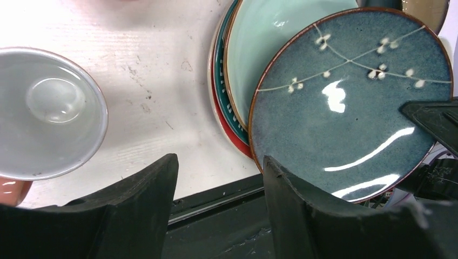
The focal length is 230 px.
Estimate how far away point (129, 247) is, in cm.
7.9
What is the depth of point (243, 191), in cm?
31.6
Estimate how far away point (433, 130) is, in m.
0.24
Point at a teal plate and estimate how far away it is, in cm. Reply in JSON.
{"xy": [220, 86], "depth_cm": 22.2}
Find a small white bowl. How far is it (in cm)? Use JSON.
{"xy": [53, 104], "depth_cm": 19.0}
